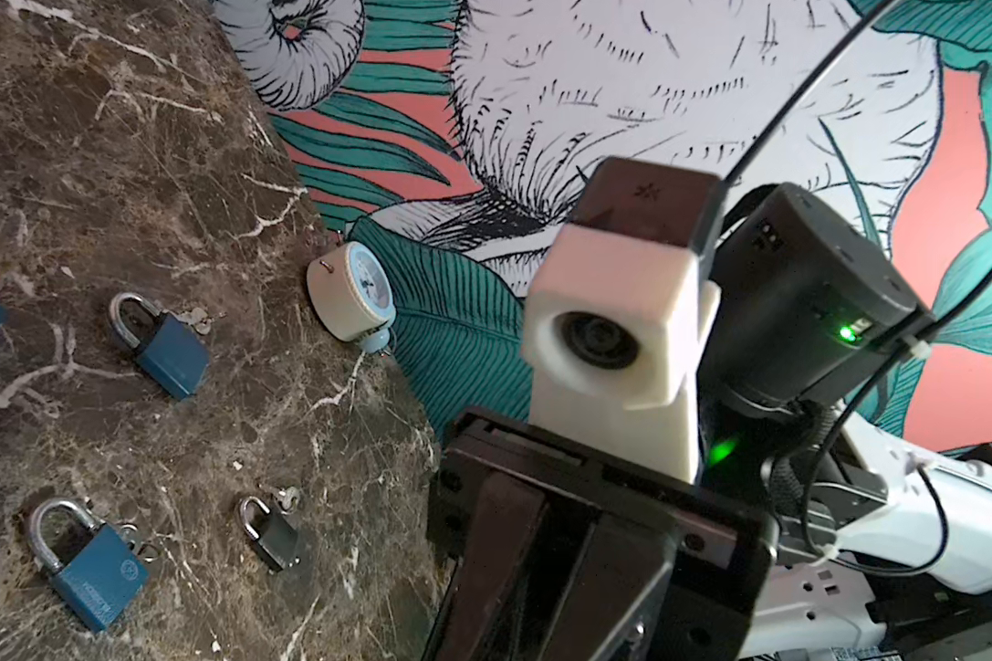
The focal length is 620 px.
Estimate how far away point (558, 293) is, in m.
0.130
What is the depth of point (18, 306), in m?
0.337
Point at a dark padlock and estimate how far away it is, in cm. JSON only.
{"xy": [274, 538], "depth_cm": 42.6}
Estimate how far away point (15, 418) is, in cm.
31.2
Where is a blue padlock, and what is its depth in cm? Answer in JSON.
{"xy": [176, 359], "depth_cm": 40.4}
